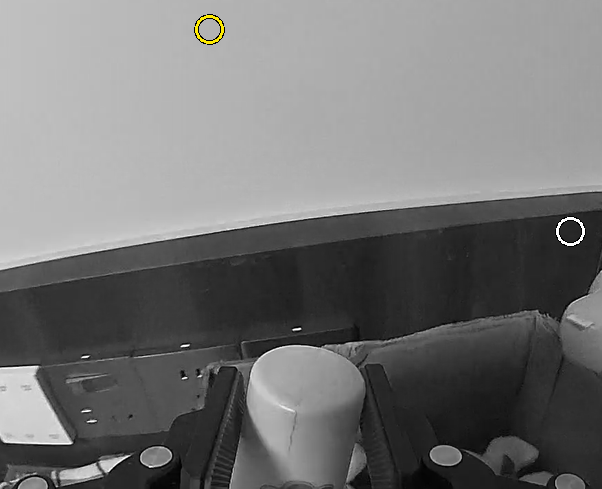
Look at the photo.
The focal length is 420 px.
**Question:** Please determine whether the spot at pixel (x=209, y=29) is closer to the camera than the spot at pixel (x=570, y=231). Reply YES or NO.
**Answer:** YES

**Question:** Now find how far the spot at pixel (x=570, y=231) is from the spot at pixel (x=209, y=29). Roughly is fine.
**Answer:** 13 in

